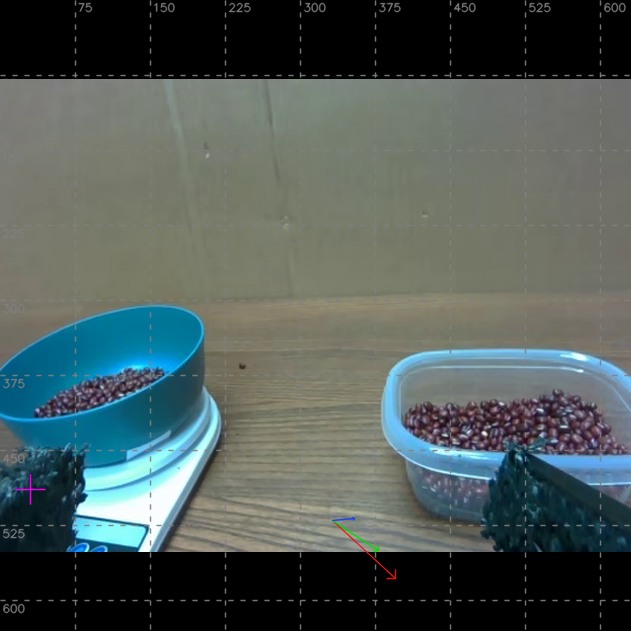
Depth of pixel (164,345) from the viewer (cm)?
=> 40.8
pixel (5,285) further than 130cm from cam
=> No.
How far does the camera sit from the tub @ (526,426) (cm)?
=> 31.3
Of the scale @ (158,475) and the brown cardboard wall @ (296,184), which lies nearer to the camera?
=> scale
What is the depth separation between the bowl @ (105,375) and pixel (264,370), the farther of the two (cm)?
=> 7.4
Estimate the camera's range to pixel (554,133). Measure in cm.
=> 51.0
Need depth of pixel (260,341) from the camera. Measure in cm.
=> 53.9
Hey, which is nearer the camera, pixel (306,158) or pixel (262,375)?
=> pixel (262,375)
